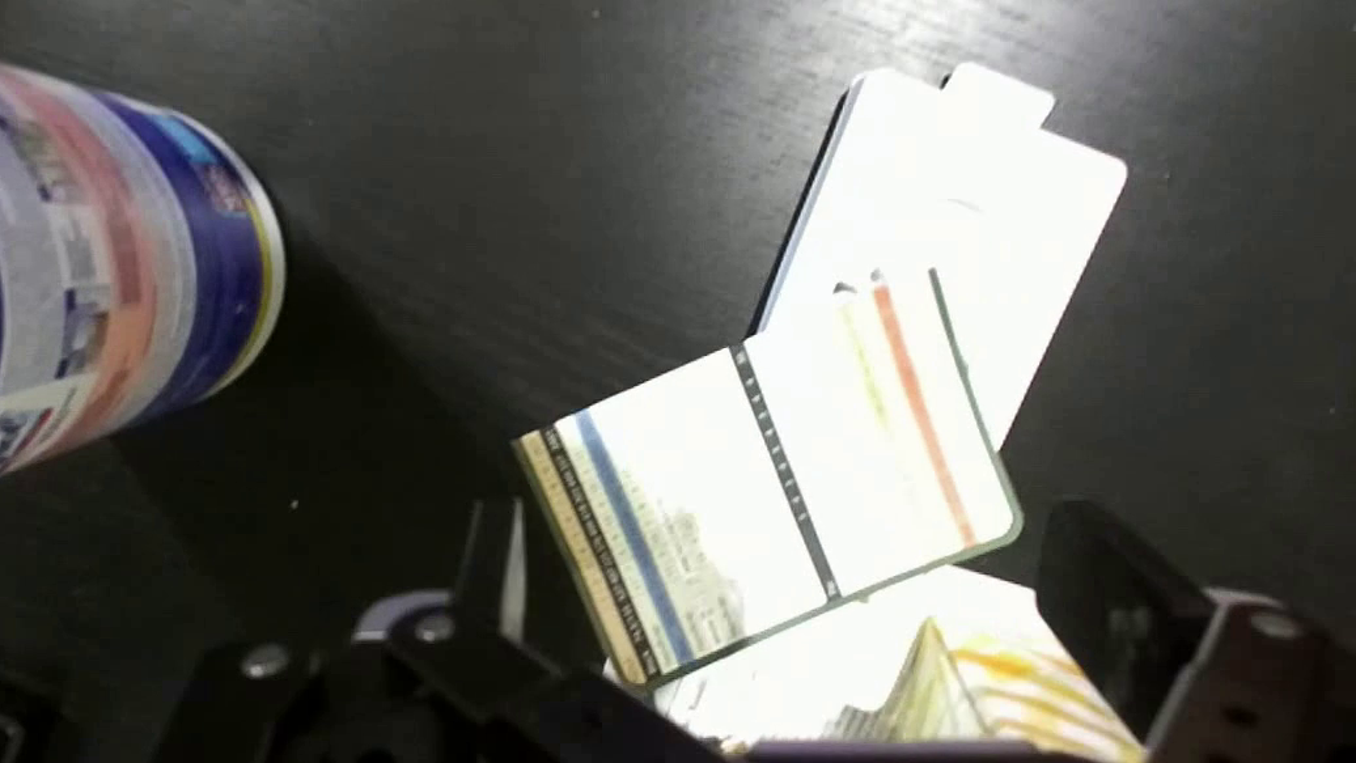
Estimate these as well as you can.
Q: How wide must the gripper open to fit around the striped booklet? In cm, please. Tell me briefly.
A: Probably around 10.0 cm.
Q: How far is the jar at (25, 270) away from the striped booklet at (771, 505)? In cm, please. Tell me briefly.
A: 23.3 cm
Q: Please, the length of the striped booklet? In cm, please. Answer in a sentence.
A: It's 15.1 cm long.
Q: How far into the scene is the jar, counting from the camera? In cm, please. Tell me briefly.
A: About 19.6 cm from the camera.
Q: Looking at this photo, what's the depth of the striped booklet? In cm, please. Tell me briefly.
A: Around 33.8 cm.
